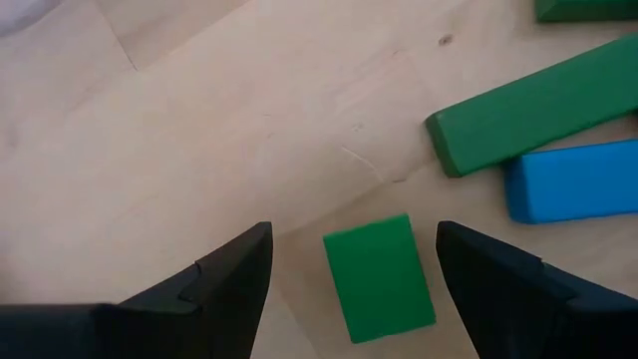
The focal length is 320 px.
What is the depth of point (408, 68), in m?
0.125
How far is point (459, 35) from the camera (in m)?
0.124
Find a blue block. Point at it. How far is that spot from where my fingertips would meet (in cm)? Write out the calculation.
Where the fingertips would meet: at (351, 239), depth ~ 11.0 cm
Blue block: at (572, 183), depth ~ 10.8 cm
Forward = object depth - fingertip depth = 10.8 - 11.0 = -0.2 cm
Right of the fingertips ~ 7.5 cm
Down from the fingertips ~ -1.9 cm
Total distance = sqrt(forward**2 + right**2 + down**2) = sqrt((-0.2)**2 + 7.5**2 + (-1.9)**2) = 7.7 cm
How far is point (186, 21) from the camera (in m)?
0.131
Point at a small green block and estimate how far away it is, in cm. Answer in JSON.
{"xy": [588, 14], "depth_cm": 11.6}
